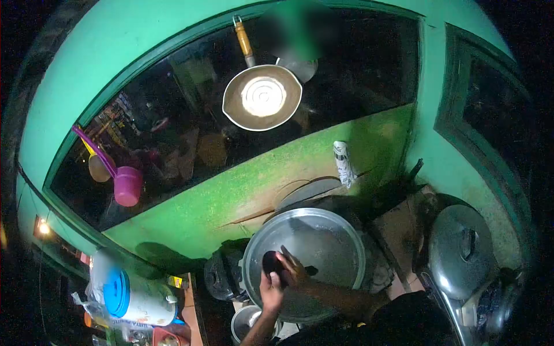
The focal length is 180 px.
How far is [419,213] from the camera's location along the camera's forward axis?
72.1 centimetres

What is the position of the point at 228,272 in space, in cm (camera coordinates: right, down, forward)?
(-20.6, 42.5, 74.3)

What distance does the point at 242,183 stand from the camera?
2.295 ft

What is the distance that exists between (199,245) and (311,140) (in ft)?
2.823

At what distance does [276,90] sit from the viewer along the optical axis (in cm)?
46.2

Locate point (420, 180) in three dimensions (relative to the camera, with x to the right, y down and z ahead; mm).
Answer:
(1017, -15, 907)

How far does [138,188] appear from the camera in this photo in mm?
448

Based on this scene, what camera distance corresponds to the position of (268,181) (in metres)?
0.742

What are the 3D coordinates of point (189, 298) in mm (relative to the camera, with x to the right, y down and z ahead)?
(-452, 631, 736)

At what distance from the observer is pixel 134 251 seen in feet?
3.012

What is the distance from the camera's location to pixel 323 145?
2.309ft

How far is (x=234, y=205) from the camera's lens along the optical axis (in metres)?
0.777

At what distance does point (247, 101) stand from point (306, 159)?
362mm

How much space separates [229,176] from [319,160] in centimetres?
38.6

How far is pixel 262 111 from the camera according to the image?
49.7cm
